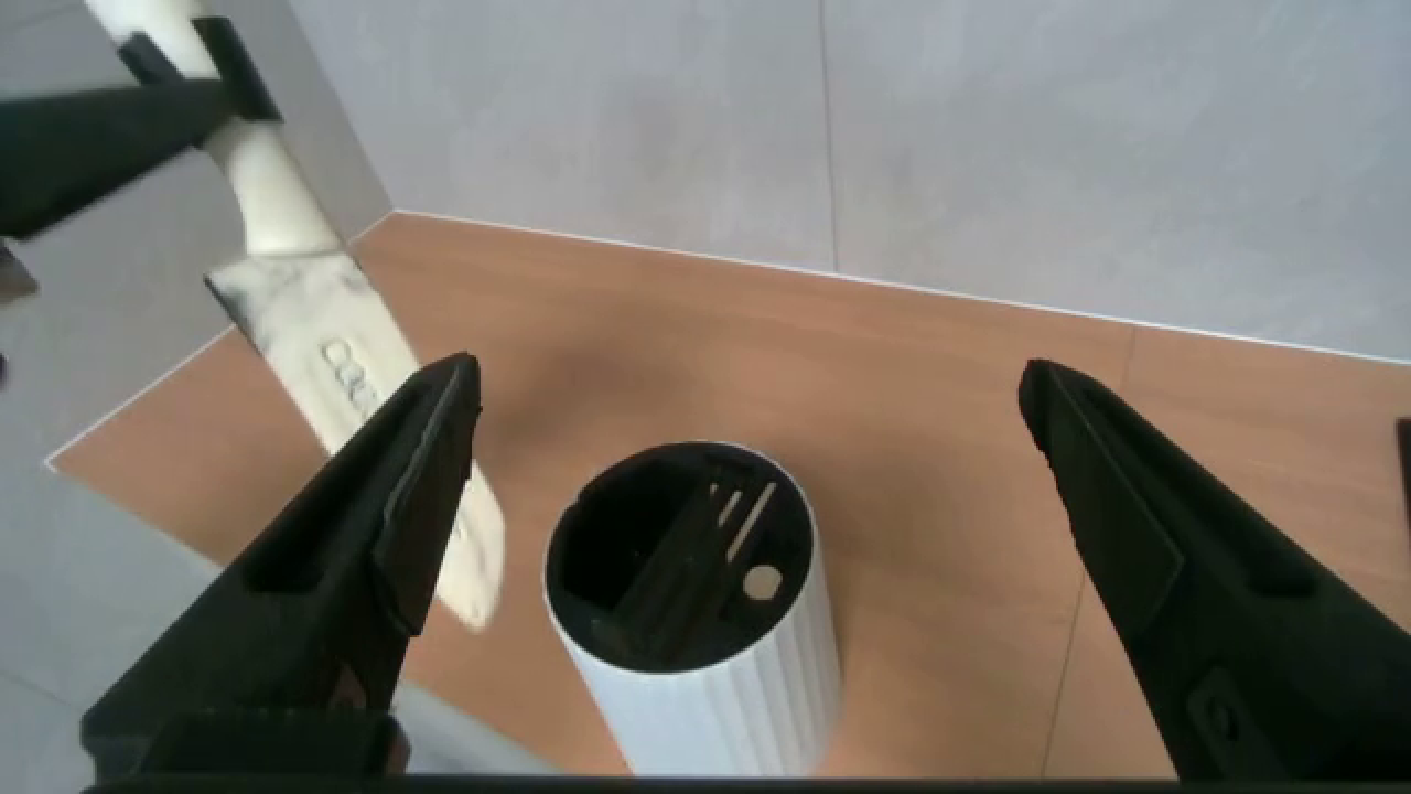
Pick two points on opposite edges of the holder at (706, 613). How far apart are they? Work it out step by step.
True size ≈ 13.8 cm
Edges: (560, 634), (826, 596)
Size in pixels = √((826 − 560)² + (634 − 596)²) = 269 px
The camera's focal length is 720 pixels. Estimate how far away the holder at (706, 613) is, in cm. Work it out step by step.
Depth = focal length × true size ÷ size in pixels = 720 × 13.8 ÷ 269 = 36.9 cm
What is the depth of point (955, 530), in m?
0.60
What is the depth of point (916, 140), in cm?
70.5
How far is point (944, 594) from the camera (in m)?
0.56
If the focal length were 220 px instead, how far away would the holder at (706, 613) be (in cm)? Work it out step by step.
Depth = focal length × true size ÷ size in pixels = 220 × 13.8 ÷ 269 = 11.3 cm
